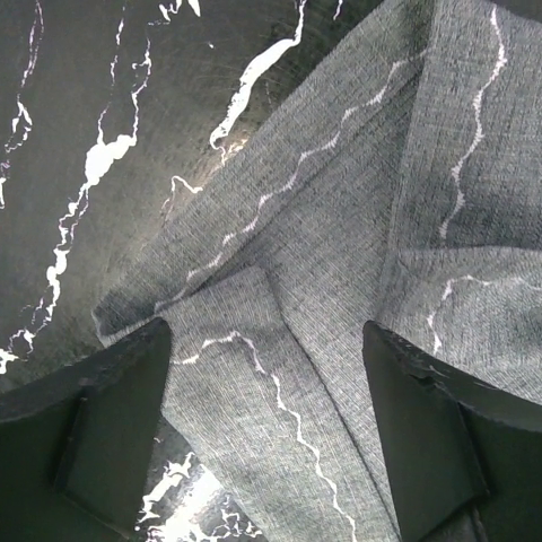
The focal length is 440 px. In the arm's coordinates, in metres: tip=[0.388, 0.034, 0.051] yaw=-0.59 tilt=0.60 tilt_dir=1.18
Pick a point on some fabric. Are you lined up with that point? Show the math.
Fabric: at (437, 191)
Spot straight below the gripper: (281, 297)
Offset right in the image ≈ 0.057 m
Offset up in the image ≈ 0.046 m
Image right, in the arm's axes = (cos(yaw), sin(yaw)) = (cos(-0.59), sin(-0.59)) = (0.831, -0.556)
Image up, in the arm's axes = (-sin(yaw), cos(yaw)) = (0.556, 0.831)
Move = offset right × image right + offset up × image up = 0.057 × (0.831, -0.556) + 0.046 × (0.556, 0.831) = (0.073, 0.007) m
New position = tip + move = (0.388, 0.034) + (0.073, 0.007) = (0.461, 0.041) m
Length of the move = √(0.073² + 0.007²) = 0.073 m
Lined up (within 0.02 m)? 0.073 ≥ 0.02, so no
